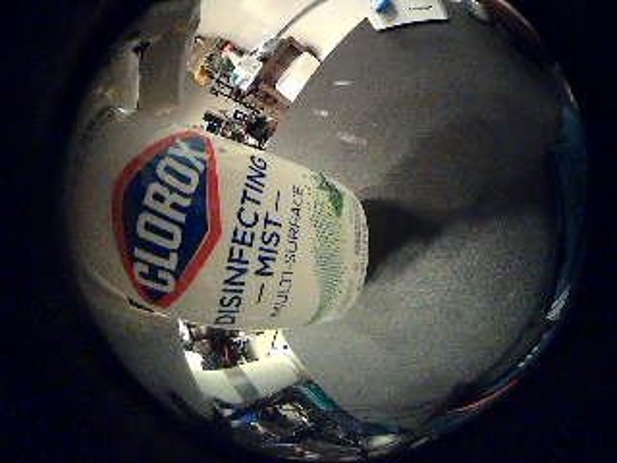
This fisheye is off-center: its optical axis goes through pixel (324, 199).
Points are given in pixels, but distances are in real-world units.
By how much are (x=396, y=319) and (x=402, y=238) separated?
72 mm

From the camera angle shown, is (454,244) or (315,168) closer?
(454,244)

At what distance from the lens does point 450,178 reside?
93mm

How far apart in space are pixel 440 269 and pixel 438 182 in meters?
0.067

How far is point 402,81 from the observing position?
0.449 ft

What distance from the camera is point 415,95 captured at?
0.405ft

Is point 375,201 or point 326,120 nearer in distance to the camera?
point 375,201

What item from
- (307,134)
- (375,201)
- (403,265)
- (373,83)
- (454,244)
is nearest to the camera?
(454,244)

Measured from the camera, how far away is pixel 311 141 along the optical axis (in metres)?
0.219

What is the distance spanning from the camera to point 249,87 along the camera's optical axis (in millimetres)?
755

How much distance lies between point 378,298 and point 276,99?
111.5 centimetres

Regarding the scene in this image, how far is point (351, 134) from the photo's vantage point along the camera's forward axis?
0.170m

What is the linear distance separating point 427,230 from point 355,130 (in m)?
0.134

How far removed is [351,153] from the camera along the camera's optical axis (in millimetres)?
163

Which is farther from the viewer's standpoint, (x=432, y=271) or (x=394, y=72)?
(x=394, y=72)

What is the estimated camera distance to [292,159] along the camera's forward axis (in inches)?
9.59

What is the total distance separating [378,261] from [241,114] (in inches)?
167.23

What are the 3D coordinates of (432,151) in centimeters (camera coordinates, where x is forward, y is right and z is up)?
(10.6, 9.1, 3.8)

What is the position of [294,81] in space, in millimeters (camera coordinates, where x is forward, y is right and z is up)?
(598, -168, 562)

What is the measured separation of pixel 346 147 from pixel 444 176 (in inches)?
4.38

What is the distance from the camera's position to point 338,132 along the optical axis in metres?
0.186

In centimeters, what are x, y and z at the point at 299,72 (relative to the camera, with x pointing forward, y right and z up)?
(58.6, -14.1, 61.7)

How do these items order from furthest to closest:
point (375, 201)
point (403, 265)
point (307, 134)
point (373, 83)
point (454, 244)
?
1. point (307, 134)
2. point (373, 83)
3. point (375, 201)
4. point (403, 265)
5. point (454, 244)
